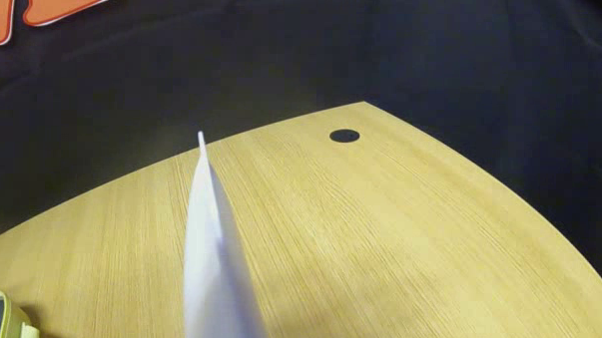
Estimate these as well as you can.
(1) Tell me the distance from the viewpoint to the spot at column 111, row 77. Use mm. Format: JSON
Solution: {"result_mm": 448}
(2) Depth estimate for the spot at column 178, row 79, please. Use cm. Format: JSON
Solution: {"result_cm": 51.1}
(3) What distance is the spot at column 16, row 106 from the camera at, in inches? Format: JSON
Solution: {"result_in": 14.7}
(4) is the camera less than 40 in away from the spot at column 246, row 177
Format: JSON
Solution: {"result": true}
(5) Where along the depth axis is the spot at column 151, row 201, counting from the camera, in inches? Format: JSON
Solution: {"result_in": 19.3}
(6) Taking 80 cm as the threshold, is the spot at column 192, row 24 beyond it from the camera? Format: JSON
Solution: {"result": false}
